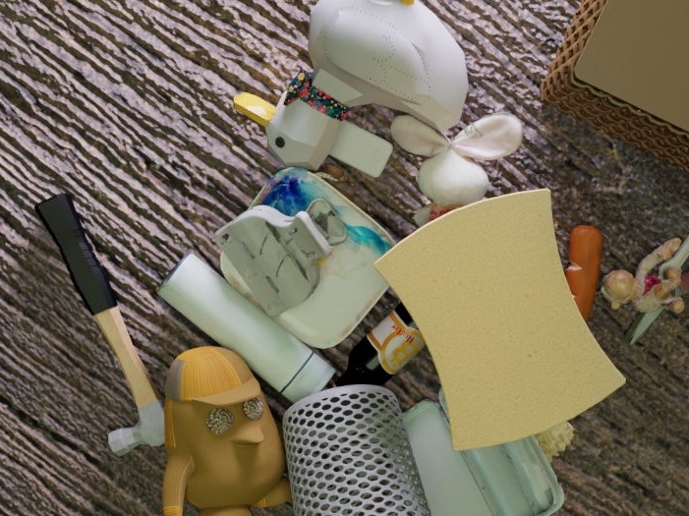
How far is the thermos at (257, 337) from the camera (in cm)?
109.8
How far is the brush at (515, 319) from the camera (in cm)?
97.1
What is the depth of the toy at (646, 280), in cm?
106.8
